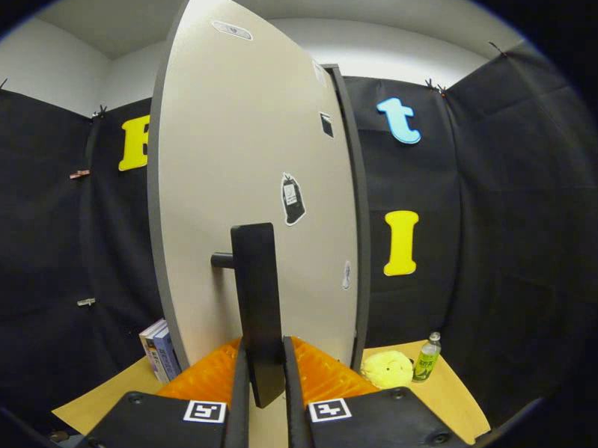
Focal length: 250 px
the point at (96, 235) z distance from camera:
80 centimeters
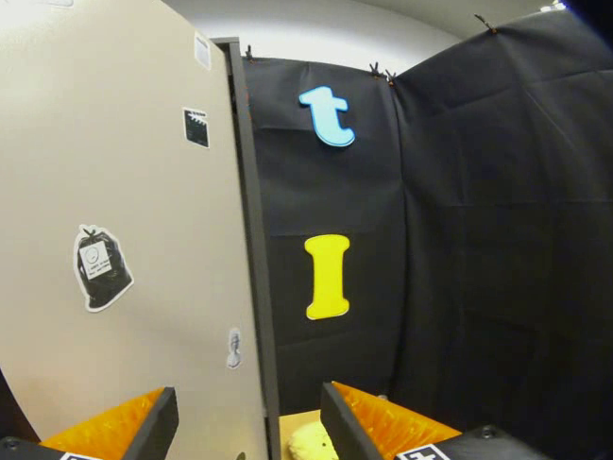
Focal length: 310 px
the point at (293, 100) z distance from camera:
102 centimeters
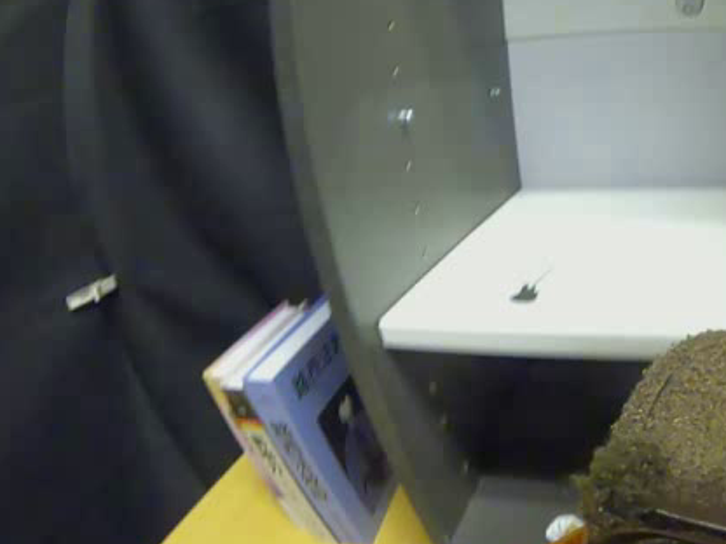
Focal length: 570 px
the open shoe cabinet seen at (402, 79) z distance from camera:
32 centimeters
